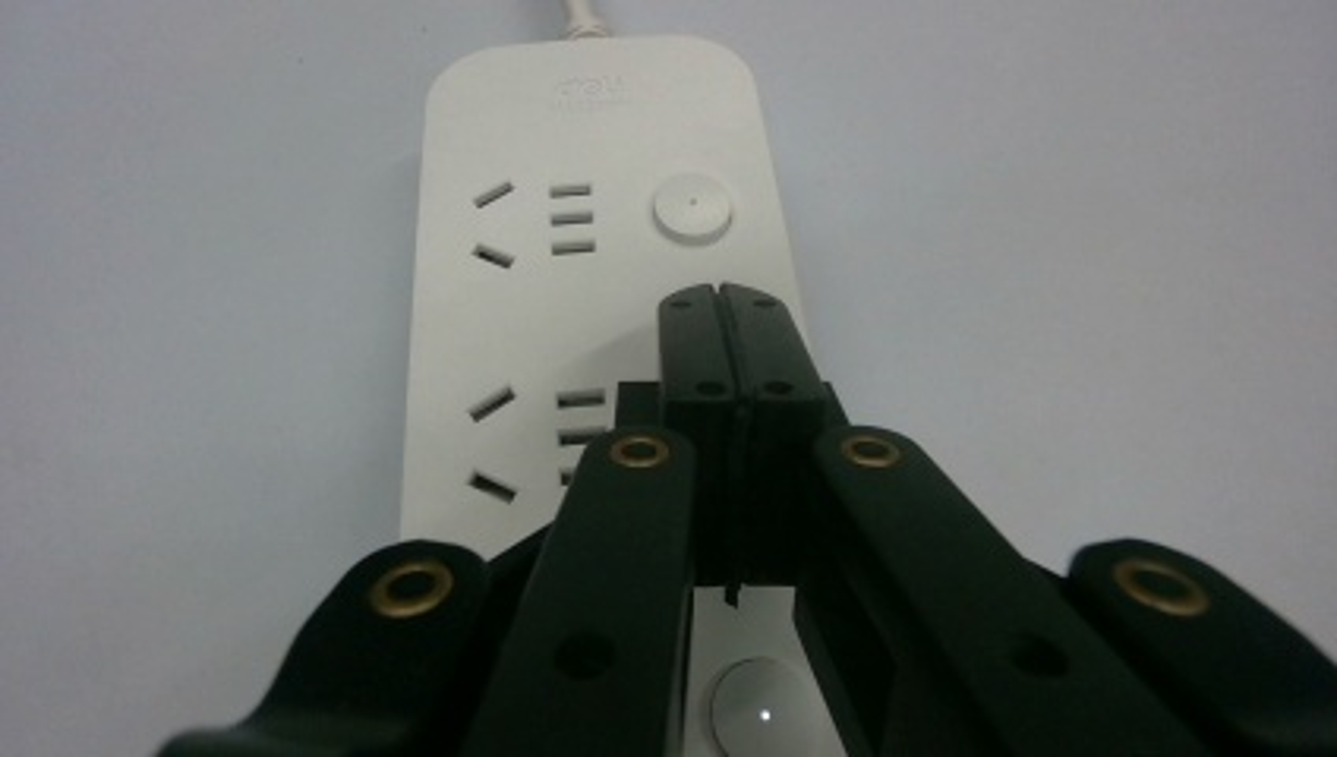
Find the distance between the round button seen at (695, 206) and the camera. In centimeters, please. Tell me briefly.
Looks like 12.9 cm.

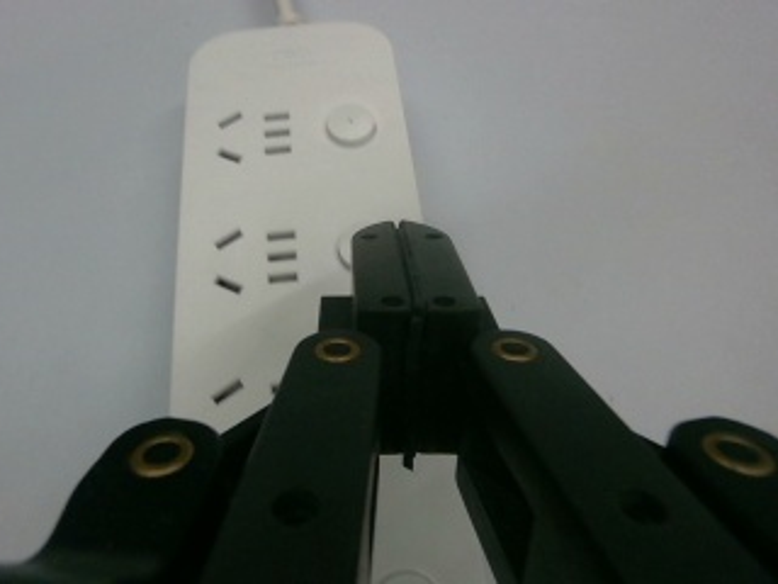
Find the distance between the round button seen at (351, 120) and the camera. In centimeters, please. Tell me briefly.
Looks like 16.3 cm.

